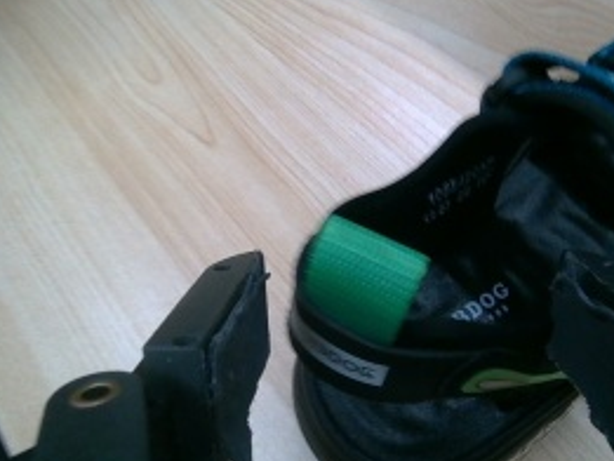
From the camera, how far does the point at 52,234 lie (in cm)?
22.2

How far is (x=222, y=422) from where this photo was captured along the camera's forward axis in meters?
0.072

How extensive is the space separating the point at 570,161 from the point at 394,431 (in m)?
0.084

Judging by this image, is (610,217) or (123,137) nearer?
(610,217)

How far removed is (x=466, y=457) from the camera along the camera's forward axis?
125 millimetres

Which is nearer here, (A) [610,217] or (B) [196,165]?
(A) [610,217]

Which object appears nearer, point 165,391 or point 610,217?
point 165,391

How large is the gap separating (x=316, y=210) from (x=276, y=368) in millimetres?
62

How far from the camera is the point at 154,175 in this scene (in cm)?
22.5

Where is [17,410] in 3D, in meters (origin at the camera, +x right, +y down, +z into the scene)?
(-0.101, 0.064, 0.190)

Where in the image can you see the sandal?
(577, 203)

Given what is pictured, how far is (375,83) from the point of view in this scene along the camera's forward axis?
22.3cm

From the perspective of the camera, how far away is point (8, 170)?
243 mm

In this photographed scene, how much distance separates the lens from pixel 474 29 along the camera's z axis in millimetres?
225

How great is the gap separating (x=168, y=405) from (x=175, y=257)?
14.0 centimetres

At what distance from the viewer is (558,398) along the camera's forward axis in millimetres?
114

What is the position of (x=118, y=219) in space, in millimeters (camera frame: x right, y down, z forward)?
(-75, -4, 219)

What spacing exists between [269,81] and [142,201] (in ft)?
0.251
